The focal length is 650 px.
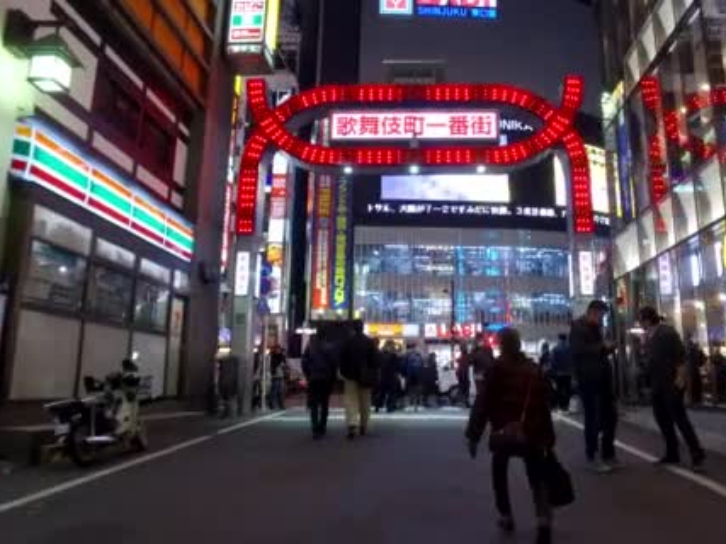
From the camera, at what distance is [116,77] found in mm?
12257

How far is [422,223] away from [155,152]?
54344mm

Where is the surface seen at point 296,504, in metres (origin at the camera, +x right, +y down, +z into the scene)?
(-0.51, 1.80, 5.13)

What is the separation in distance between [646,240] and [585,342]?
904cm

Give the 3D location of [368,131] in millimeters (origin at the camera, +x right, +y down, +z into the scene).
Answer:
(151, -3668, 17104)

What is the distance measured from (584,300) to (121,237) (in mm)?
9729

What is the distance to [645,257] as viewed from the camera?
1499cm

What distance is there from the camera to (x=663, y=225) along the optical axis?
1379 centimetres

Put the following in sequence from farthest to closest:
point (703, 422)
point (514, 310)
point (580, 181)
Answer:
point (514, 310), point (580, 181), point (703, 422)

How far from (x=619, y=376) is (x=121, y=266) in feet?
40.3

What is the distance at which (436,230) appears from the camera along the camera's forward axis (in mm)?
66838

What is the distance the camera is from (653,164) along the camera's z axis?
14589mm

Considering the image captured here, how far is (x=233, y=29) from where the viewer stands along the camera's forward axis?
16.8 m

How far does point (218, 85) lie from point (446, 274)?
51.5m

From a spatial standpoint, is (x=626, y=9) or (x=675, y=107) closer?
(x=675, y=107)

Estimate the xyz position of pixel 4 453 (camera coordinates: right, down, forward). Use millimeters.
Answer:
(-4227, 2147, 8143)

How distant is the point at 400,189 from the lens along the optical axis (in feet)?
226

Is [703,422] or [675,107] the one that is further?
[675,107]

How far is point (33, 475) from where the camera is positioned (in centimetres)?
699

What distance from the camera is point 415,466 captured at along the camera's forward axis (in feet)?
22.7

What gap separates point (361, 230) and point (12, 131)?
58.5 metres

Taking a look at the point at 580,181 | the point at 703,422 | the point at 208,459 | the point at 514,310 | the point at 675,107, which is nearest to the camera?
the point at 208,459
